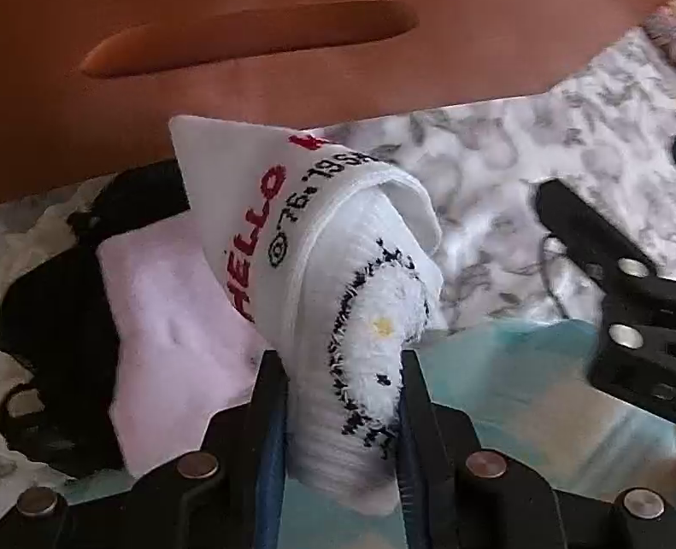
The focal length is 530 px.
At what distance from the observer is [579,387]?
20.4 centimetres

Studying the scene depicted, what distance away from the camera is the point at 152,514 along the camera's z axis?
0.067 meters

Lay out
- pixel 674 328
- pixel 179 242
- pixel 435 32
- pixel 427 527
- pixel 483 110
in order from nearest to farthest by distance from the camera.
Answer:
pixel 427 527, pixel 674 328, pixel 435 32, pixel 179 242, pixel 483 110

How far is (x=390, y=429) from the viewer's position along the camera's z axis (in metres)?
0.101

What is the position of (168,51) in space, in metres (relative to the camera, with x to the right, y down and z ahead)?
(-0.044, -0.057, 0.123)

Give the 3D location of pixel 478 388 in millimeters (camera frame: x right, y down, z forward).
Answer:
(60, 50, 219)

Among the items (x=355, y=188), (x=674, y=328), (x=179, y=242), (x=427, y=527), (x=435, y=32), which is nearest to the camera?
(x=427, y=527)

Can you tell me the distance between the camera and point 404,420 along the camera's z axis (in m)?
0.097

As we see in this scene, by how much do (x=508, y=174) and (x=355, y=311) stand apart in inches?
13.75

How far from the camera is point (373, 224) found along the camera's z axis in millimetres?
105

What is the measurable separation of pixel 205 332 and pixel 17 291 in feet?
0.273

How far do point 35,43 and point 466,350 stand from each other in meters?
0.211

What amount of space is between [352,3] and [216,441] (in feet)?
0.380

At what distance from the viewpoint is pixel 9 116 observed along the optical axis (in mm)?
118

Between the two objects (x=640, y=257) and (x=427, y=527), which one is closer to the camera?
(x=427, y=527)

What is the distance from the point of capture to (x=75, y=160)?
157 mm

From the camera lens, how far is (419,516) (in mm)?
75

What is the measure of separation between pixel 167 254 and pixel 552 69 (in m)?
0.204

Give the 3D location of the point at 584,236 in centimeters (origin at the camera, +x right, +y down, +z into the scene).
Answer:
(7.9, -1.1, 15.6)

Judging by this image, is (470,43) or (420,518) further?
(470,43)

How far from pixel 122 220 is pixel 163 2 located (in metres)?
0.116

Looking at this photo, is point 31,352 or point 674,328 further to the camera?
point 31,352

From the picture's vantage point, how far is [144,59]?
0.122 meters
